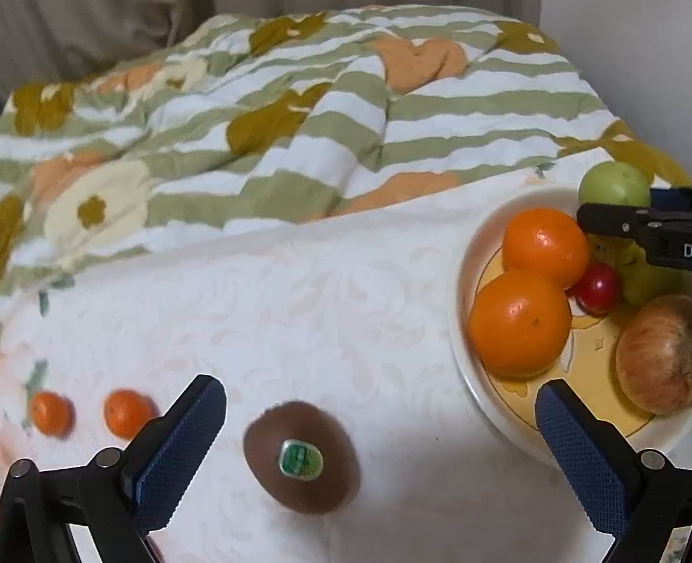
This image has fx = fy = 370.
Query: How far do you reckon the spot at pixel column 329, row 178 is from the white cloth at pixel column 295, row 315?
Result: about 11.8 inches
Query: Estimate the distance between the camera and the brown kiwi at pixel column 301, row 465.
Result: about 6.4 inches
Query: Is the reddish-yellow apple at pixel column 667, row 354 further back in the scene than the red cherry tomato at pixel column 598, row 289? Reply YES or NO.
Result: NO
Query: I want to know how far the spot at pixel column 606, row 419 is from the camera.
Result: about 6.9 inches
